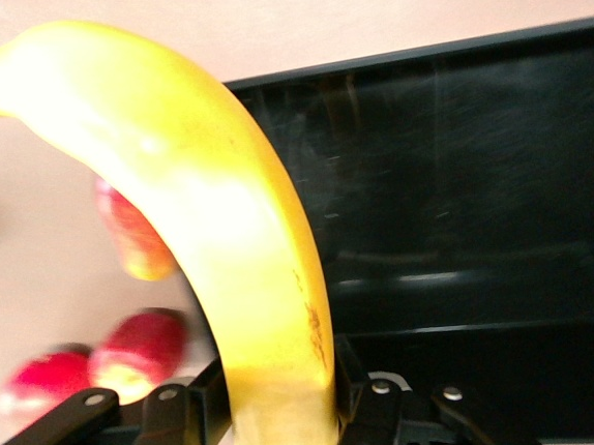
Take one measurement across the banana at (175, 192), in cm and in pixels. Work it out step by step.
Real size ≈ 12.5 cm
Endpoints: (45, 23), (335, 400)
Size in the image = √((335 - 45)² + (400 - 23)²) = 476 px
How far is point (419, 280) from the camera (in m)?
0.322
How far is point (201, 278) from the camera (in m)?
0.098
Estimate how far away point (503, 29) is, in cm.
24.8
